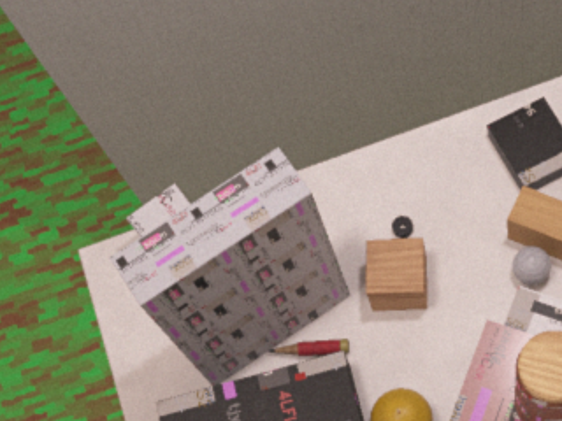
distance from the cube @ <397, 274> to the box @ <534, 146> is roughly 0.22 m
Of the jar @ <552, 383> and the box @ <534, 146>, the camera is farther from the box.
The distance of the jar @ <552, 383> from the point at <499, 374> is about 0.16 m.
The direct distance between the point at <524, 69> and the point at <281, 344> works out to 0.98 m.
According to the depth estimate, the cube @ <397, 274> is 1.31 m from the camera.
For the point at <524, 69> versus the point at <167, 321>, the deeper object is the point at <524, 69>.
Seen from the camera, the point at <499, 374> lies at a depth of 1.25 m.
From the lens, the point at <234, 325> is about 1.25 m away.
